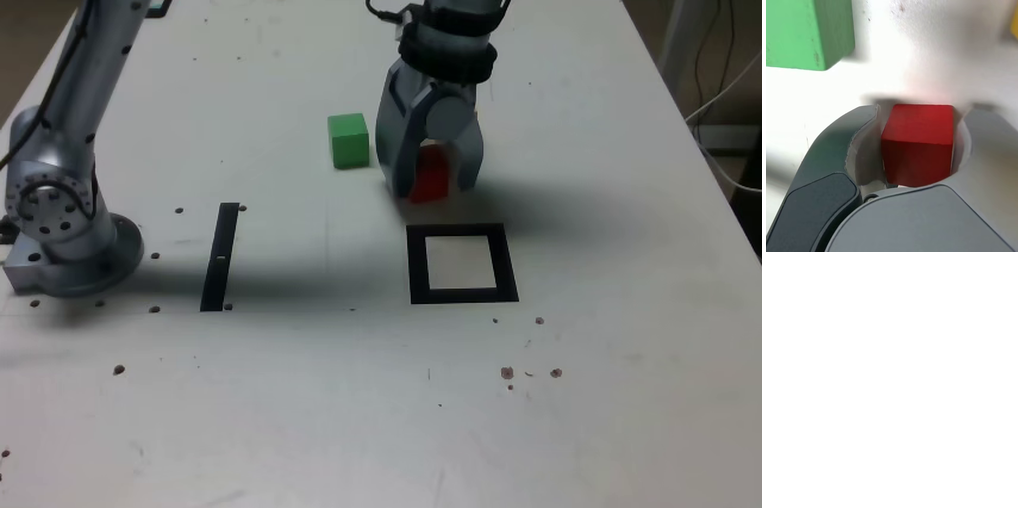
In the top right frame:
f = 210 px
In terms of distance to the camera, which is greater: the spot at (907,98) or the red cube near (918,142)? Reply in plain English.
It would be the spot at (907,98).
Is it the case that the spot at (851,62) lies farther from the camera than the spot at (776,16)? (Y/N)
Y
the spot at (788,57) or the spot at (954,64) nearer to camera
Reply in plain English.
The spot at (788,57) is closest.
Is the spot at (917,73) more in the foreground than the spot at (811,62)? (Y/N)
N
